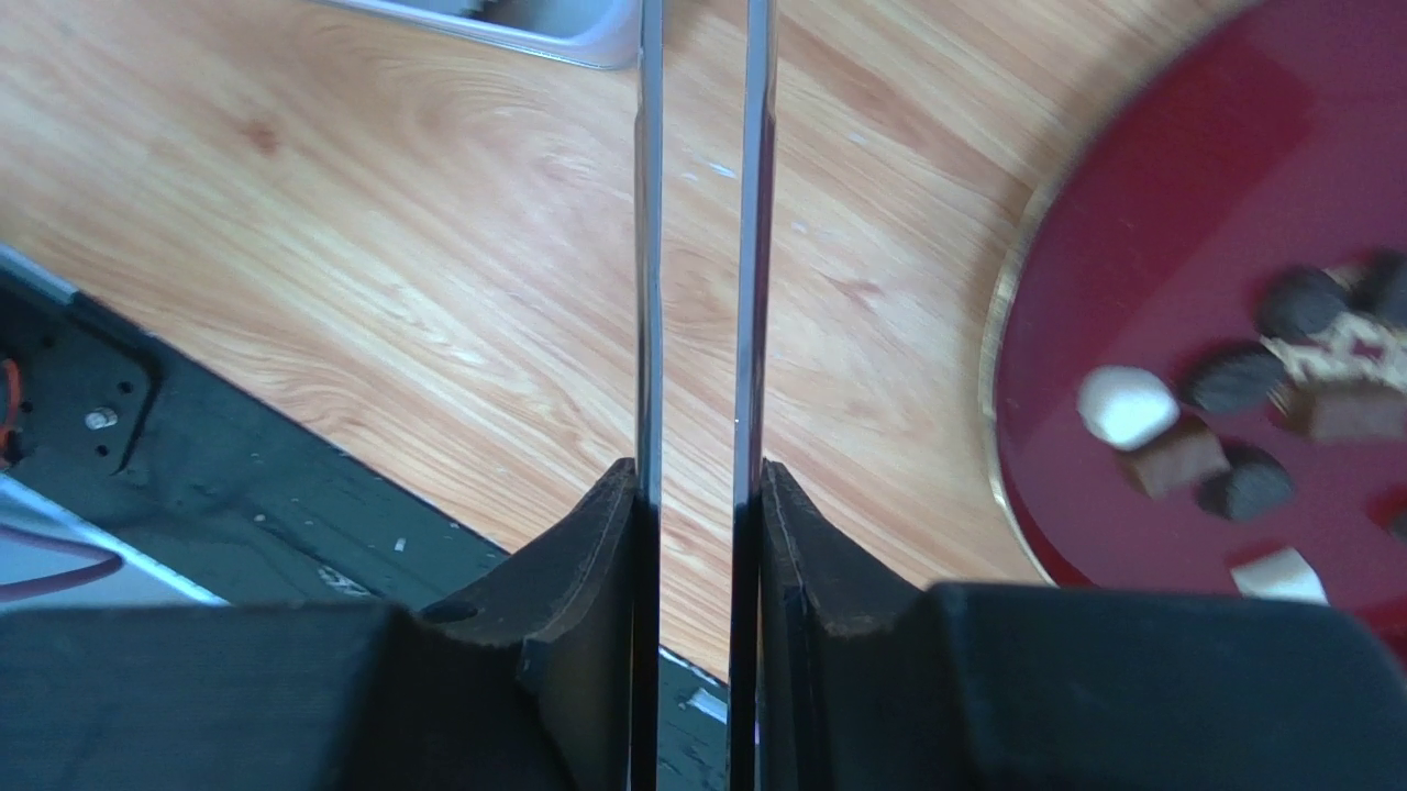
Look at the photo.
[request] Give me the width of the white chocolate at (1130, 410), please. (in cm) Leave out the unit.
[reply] 3.3
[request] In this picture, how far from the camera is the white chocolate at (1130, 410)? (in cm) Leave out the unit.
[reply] 28.2
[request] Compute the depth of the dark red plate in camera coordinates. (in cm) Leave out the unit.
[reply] 26.7
